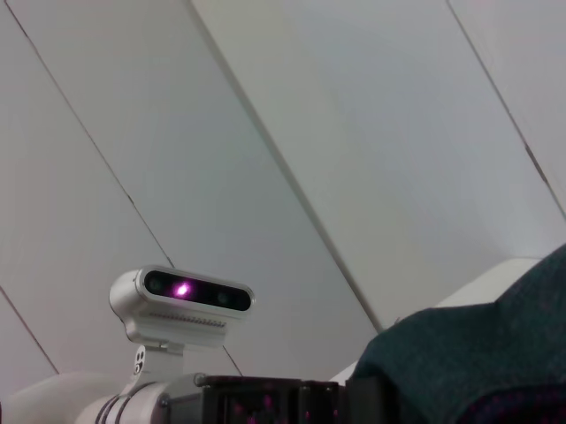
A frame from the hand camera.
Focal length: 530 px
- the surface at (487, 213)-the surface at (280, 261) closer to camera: surface at (487, 213)
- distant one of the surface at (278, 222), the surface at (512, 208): surface at (278, 222)
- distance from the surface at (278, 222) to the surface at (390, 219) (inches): 17.1
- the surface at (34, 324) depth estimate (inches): 51.6
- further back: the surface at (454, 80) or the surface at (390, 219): surface at (390, 219)
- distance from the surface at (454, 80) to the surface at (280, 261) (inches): 32.5
